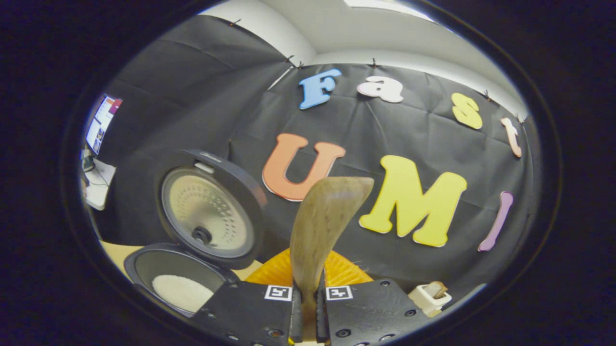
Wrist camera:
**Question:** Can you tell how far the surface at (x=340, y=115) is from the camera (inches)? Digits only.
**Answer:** 24.8

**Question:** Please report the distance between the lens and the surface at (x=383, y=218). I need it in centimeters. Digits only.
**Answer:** 46.1

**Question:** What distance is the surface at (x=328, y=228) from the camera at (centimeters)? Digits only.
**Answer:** 7.2

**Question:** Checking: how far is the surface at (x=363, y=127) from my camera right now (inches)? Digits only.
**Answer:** 22.6

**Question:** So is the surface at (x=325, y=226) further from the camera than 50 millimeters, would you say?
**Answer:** Yes

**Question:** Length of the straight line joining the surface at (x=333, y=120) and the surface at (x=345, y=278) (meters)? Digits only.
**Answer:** 0.689

